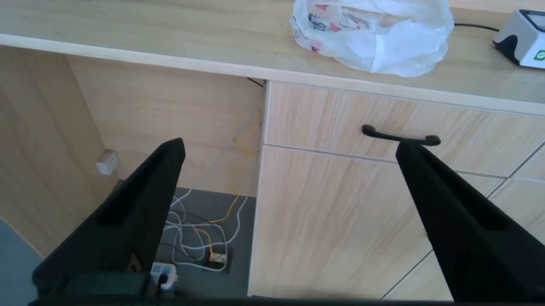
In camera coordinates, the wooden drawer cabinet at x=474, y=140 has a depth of 44.5 centimetres.
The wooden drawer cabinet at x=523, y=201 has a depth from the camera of 52.7 centimetres.
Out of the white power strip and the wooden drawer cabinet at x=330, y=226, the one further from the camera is the white power strip.
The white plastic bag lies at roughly 35.9 centimetres from the camera.
